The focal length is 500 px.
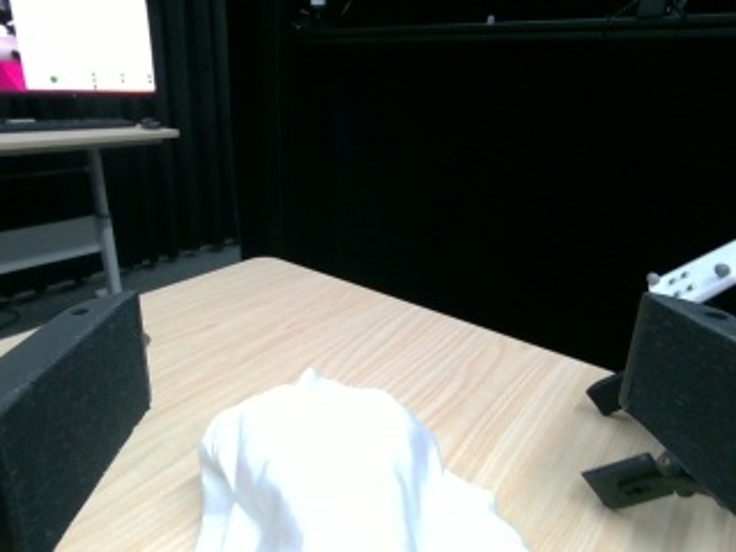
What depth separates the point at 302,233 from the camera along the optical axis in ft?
5.745

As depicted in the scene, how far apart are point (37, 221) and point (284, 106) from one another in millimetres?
1165

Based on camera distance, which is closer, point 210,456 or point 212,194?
point 210,456

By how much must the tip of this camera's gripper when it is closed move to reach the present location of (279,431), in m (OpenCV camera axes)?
(-0.045, 0.066, 0.121)

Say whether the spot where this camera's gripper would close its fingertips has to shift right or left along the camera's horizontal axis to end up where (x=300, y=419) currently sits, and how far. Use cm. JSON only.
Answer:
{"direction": "left", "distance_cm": 3.7}

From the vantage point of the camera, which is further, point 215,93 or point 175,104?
point 215,93

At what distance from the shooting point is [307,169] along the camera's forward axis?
168.4 centimetres

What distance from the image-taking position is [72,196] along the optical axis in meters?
1.991

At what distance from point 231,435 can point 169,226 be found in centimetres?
244.8

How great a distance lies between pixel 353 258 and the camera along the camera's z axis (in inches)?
69.91

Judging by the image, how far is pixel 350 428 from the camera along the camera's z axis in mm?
238

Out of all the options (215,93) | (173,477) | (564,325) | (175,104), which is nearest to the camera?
(173,477)

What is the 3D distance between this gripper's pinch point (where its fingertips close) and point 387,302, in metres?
0.431

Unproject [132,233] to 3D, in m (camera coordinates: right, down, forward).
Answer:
(-1.144, -0.207, 2.352)

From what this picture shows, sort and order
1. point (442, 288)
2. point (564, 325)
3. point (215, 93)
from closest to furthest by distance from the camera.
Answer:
1. point (564, 325)
2. point (442, 288)
3. point (215, 93)

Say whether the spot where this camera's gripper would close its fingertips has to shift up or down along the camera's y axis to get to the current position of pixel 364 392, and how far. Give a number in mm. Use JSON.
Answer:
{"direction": "down", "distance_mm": 57}

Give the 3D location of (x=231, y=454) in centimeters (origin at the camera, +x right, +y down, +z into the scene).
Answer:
(-7.2, 9.3, 25.7)

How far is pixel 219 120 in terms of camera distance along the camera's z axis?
2567 millimetres

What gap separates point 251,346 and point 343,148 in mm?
1322

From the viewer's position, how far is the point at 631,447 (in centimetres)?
34.8

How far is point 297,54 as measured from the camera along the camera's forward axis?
5.044 feet

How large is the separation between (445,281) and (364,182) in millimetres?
423

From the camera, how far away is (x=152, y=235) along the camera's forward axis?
7.996 feet

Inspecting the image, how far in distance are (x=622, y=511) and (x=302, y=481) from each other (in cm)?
20.4

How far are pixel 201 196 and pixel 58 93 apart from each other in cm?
96.6

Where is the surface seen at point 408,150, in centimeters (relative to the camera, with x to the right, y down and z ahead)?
(11.6, -37.3, 149.2)

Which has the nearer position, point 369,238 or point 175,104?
point 369,238
